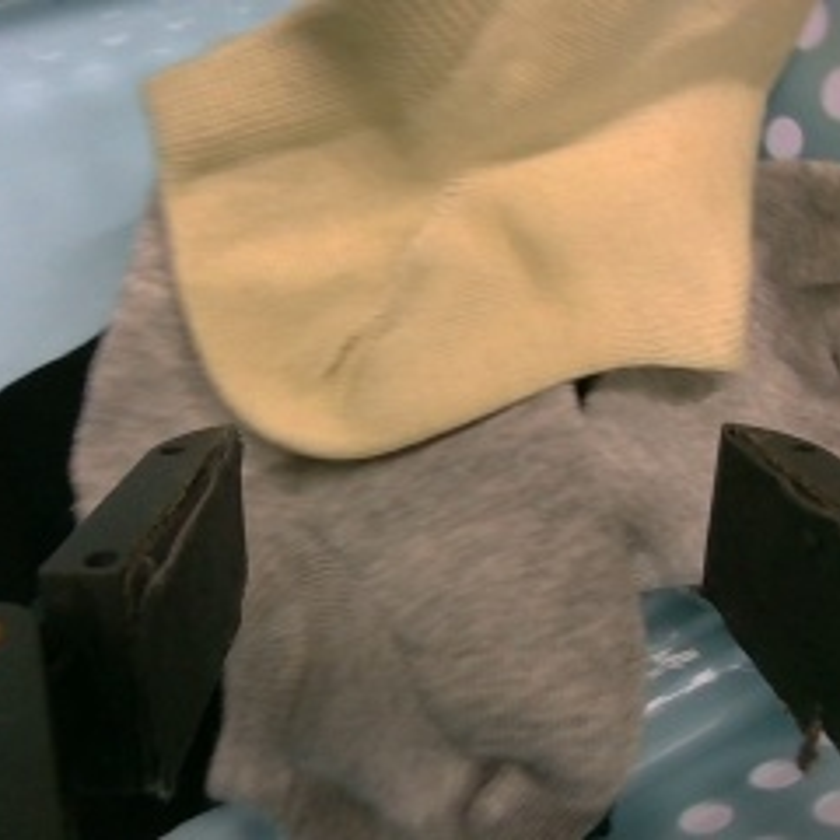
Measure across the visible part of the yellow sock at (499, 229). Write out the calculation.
True size ≈ 10.2 cm
Endpoints: (169, 229), (750, 229)
Size in pixels = 750 - 169 = 581 px
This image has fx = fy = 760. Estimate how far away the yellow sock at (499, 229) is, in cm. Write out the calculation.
Distance = focal length · true size / size in pixels = 760 · 10.2 / 581 = 13.3 cm
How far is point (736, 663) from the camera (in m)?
0.153
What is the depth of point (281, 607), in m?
0.113
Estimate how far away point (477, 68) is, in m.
0.110
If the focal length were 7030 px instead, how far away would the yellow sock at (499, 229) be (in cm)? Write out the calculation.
Distance = focal length · true size / size in pixels = 7030 · 10.2 / 581 = 123.4 cm
